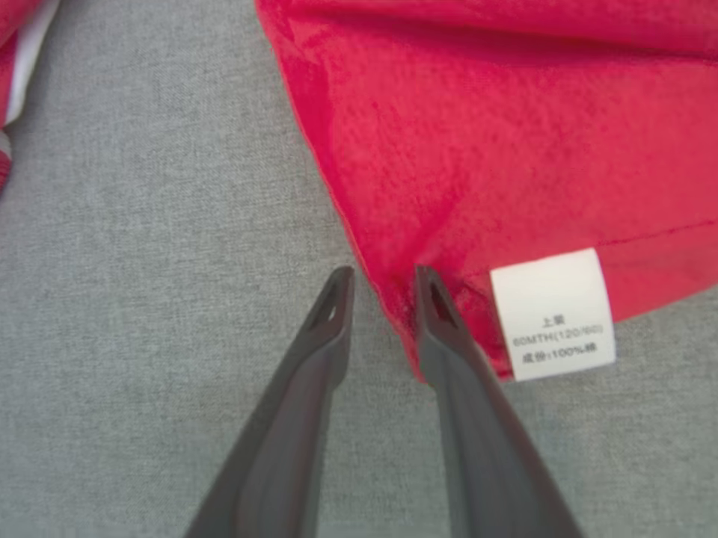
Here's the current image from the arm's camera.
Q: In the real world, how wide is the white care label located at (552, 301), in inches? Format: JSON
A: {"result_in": 1.0}
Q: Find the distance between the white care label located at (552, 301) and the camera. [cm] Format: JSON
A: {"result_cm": 9.2}
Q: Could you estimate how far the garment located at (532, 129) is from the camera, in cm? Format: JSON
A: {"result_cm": 10.4}
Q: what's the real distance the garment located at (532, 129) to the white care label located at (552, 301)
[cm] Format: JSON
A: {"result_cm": 5.0}
